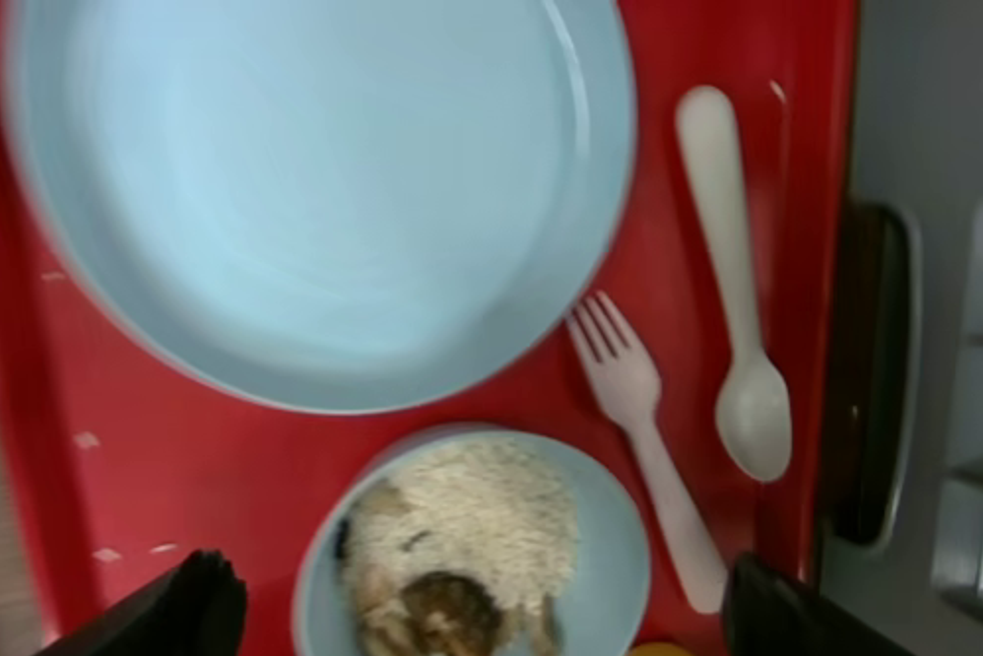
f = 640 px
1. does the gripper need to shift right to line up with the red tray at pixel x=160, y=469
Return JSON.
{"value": false}
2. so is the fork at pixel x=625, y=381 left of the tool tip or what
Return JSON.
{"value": false}
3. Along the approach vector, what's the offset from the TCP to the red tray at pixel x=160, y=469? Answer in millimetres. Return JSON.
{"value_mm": 112}
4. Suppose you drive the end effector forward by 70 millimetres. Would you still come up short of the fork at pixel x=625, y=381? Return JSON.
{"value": true}
